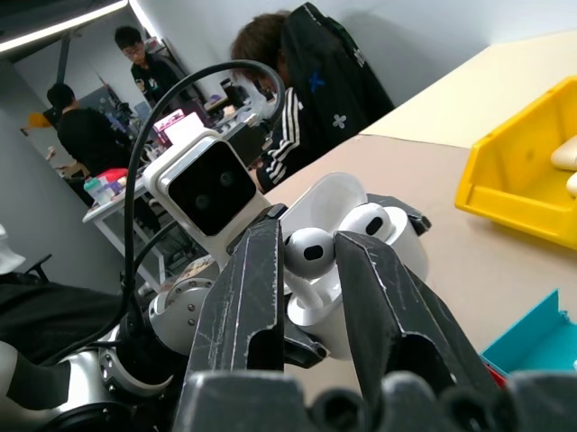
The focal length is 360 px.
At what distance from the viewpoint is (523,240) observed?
0.306 m

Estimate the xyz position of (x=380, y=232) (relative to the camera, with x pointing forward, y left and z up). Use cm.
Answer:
(13.8, -3.7, -0.6)

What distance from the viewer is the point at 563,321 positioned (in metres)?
0.236

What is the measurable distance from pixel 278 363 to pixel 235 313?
0.011 metres

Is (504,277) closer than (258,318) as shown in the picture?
No

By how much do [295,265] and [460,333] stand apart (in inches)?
1.91

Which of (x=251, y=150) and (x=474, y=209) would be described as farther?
(x=474, y=209)

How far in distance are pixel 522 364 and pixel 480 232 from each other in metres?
0.142

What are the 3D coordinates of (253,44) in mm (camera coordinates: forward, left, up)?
(1120, 98, 539)

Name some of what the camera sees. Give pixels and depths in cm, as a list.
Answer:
- earbud [308,251]: 10.1 cm

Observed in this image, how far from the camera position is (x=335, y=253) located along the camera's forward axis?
3.99 inches

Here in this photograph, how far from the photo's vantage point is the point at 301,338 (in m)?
0.138

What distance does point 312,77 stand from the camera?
104.9cm

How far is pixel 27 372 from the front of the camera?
271mm

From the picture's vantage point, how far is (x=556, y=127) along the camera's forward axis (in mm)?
360

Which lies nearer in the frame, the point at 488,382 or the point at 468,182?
the point at 488,382

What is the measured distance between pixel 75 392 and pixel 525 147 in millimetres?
455

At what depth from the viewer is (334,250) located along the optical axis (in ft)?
0.338
